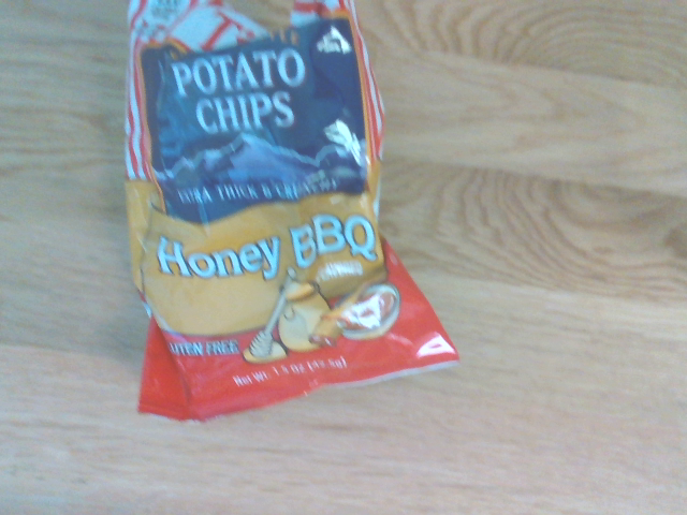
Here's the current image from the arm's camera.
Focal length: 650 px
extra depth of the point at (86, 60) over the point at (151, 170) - 0.039 metres.
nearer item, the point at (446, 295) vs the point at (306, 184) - The point at (306, 184).
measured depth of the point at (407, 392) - 0.273 metres.
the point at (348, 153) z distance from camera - 0.231 metres.
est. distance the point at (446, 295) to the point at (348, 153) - 0.083 metres.
